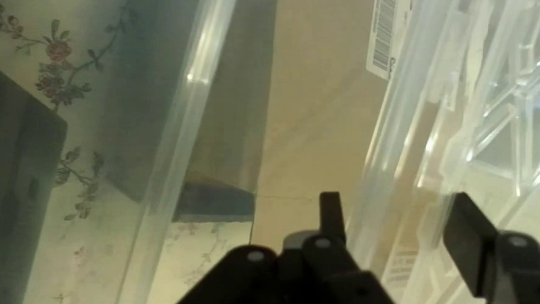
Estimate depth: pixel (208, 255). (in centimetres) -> Roughly 48 cm.
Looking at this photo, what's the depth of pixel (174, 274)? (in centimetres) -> Roughly 46 cm from the viewpoint.
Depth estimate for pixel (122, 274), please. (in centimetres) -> Somewhere near 43 cm.
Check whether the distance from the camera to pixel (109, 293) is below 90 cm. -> yes
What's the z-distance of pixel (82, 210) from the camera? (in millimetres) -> I'd estimate 381 mm.
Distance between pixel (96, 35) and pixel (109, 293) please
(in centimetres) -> They're about 23 cm apart.
